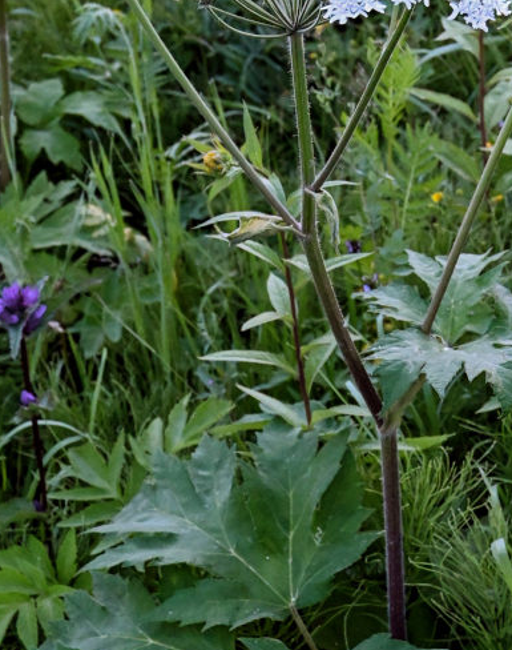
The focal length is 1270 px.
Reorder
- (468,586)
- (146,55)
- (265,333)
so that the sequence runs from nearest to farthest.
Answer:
1. (468,586)
2. (265,333)
3. (146,55)

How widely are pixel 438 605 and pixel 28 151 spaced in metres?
1.61

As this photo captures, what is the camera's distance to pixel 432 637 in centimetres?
224

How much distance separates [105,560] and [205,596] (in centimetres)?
18

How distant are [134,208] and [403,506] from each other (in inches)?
56.0

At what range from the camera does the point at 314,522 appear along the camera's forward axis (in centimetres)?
210

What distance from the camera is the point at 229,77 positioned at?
11.6 ft

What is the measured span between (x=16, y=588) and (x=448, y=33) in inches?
58.4

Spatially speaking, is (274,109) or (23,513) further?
(274,109)

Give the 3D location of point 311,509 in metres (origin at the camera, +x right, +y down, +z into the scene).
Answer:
(0.09, 0.30, 2.06)

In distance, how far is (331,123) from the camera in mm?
3337

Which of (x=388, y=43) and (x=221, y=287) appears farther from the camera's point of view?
(x=221, y=287)

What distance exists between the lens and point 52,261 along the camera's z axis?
2919mm

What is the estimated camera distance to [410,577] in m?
2.28

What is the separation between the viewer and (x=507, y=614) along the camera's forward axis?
6.76ft

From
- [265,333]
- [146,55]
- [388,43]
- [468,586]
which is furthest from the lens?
[146,55]

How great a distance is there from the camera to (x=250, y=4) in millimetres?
1710

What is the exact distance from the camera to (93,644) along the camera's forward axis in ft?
6.85

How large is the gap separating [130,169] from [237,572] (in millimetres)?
1501

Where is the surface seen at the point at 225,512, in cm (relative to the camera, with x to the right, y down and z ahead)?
(-5, 31, 212)

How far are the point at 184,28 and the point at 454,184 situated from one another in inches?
36.8

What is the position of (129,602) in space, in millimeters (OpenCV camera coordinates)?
(-208, 458, 2133)
